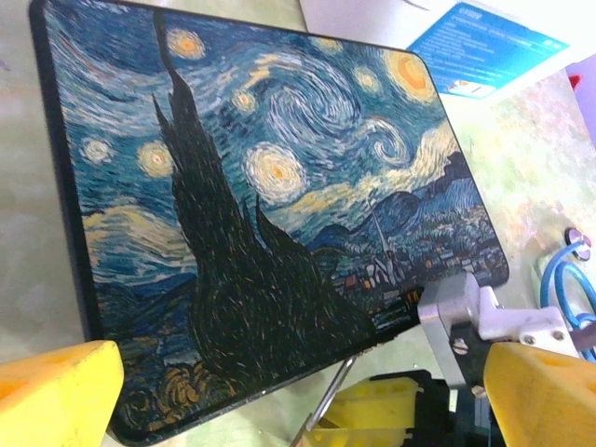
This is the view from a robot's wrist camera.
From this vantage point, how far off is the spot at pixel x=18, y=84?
210mm
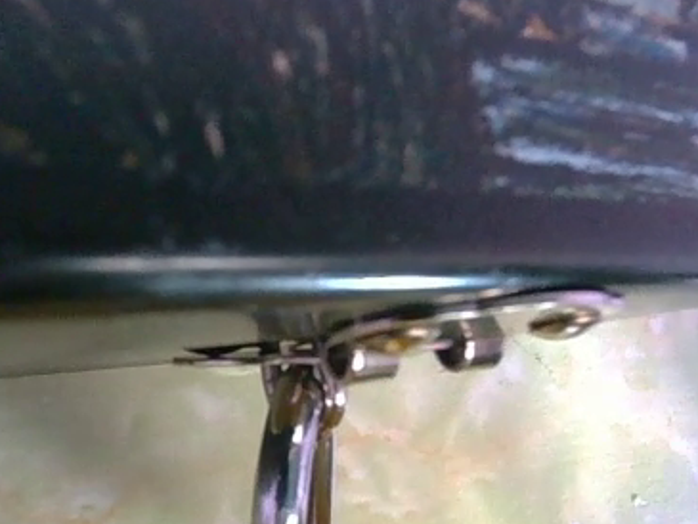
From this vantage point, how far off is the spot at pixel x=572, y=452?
177mm
